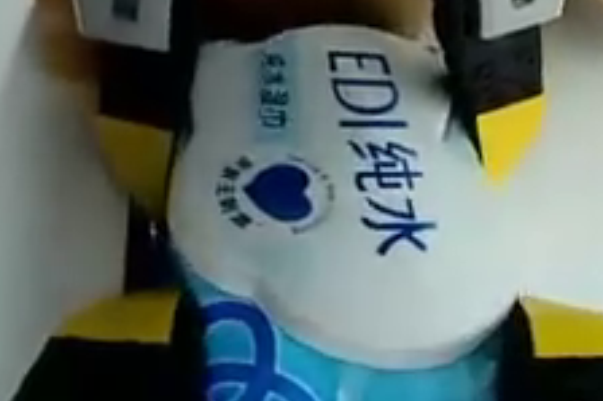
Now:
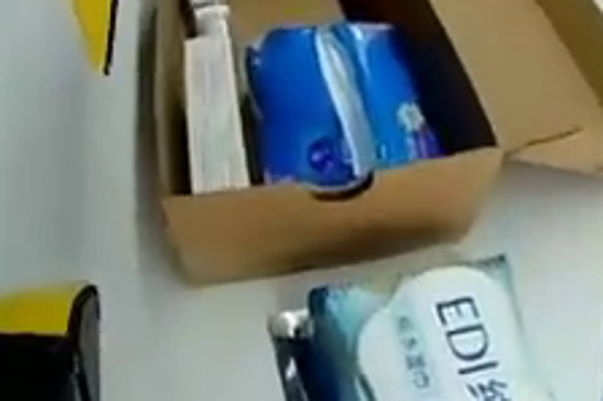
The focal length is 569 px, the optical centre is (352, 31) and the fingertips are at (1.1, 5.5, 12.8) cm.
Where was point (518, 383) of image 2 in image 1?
[436, 154]
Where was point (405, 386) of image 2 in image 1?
[245, 121]
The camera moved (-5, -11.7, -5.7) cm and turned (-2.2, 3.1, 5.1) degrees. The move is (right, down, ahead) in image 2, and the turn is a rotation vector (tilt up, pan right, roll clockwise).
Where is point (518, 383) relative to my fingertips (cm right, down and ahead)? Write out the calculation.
Same point in image 1: (436, 154)
Lens distortion: too large to triangulate
Estimated depth ≈ 18.9 cm
Right of the camera ≈ 6.6 cm
Down from the camera ≈ 14.1 cm
Offset = (right, down, depth) − fingertips = (6.6, 14.1, 18.9) − (1.1, 5.5, 12.8) = (5.5, 8.6, 6.1) cm
Between the fingers? no
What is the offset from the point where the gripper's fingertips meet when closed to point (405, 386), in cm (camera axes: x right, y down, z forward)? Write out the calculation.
Same point in image 1: (245, 121)
Lens distortion: too large to triangulate
Estimated depth ≈ 18.7 cm
Right of the camera ≈ 2.0 cm
Down from the camera ≈ 13.6 cm
Offset = (right, down, depth) − fingertips = (2.0, 13.6, 18.7) − (1.1, 5.5, 12.8) = (0.9, 8.1, 5.9) cm
Between the fingers? no
